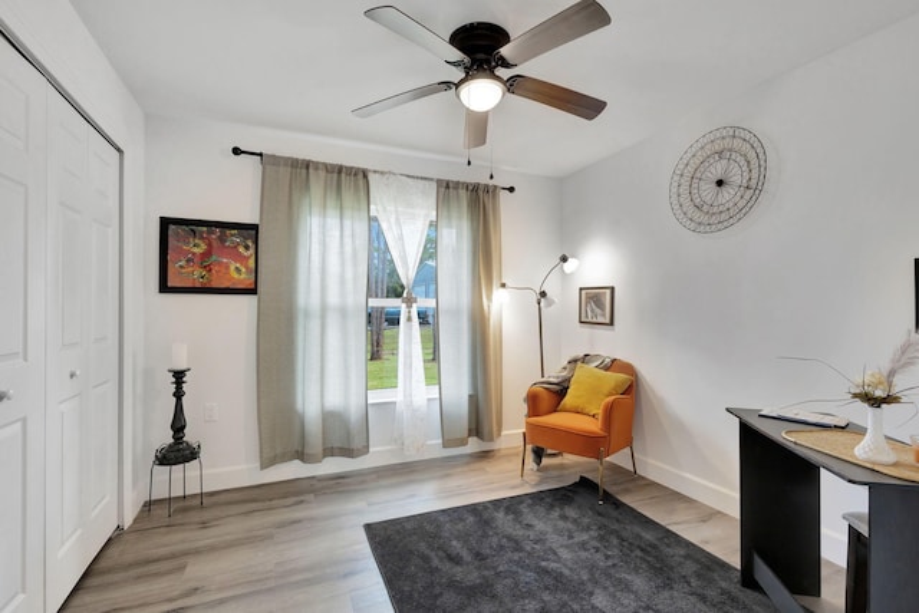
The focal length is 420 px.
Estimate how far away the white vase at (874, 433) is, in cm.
134.4
